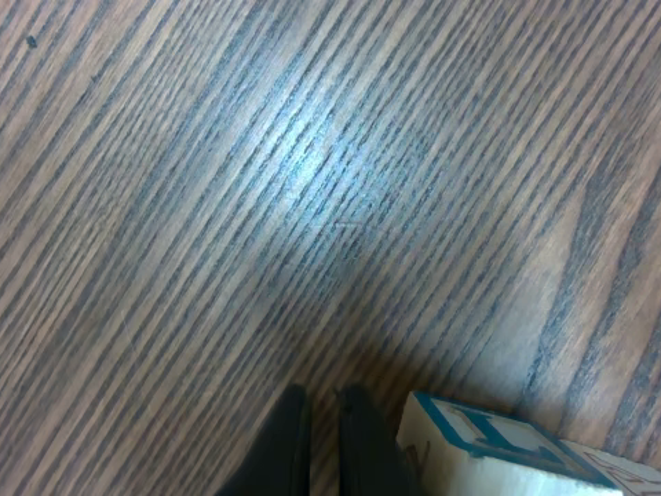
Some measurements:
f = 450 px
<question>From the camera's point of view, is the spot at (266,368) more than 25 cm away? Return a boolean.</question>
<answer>False</answer>
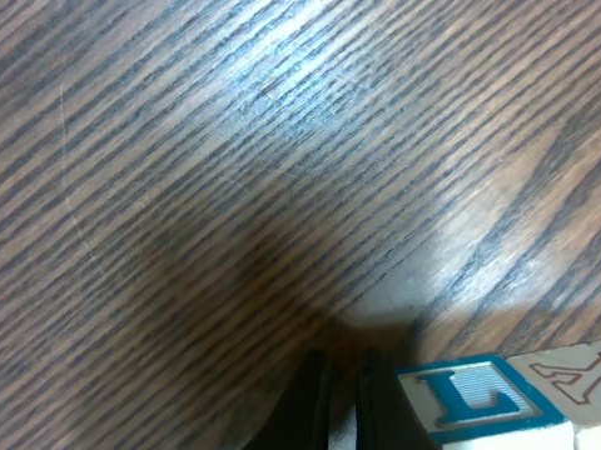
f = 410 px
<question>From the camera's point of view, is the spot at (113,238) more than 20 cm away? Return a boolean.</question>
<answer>False</answer>
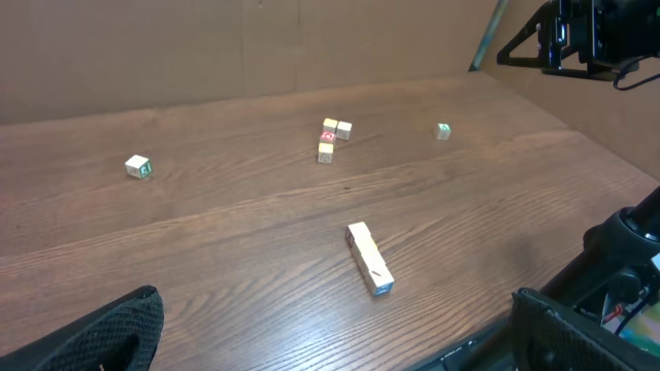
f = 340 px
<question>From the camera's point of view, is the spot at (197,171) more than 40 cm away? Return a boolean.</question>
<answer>True</answer>
